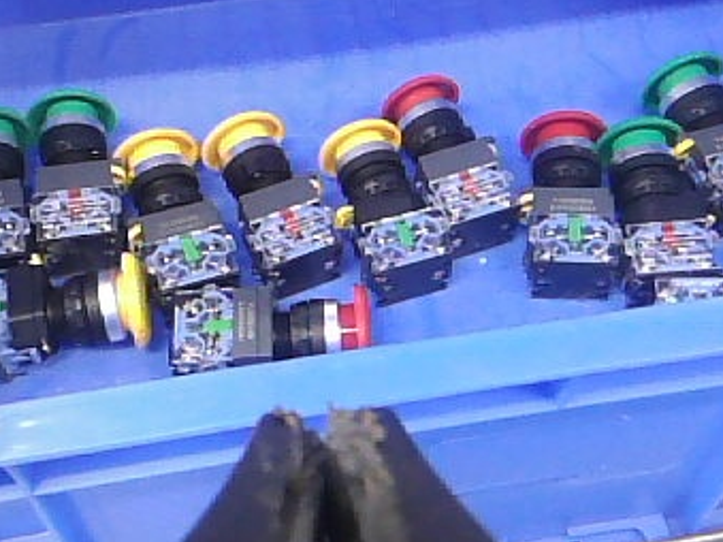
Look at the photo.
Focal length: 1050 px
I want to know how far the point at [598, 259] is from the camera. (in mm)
419
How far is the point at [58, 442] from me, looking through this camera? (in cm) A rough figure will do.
23
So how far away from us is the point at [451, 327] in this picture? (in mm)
435
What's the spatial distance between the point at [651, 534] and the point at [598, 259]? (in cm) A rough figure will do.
11
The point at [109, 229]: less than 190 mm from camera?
No.
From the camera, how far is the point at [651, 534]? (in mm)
374
